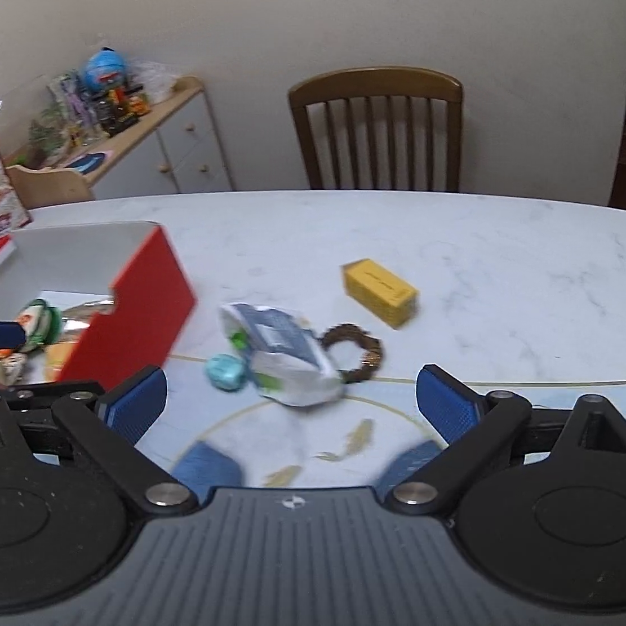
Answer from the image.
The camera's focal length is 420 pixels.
What's the length of the vector from the yellow carton at <388, 296> to the red-and-white cardboard box at <69, 266> in mm? Leave out the unit.
Answer: 389
how long is the yellow carton
I need it in mm. Leave out the unit.
Answer: 82
What would you say the width of the yellow carton is in mm? Leave out the unit.
Answer: 40
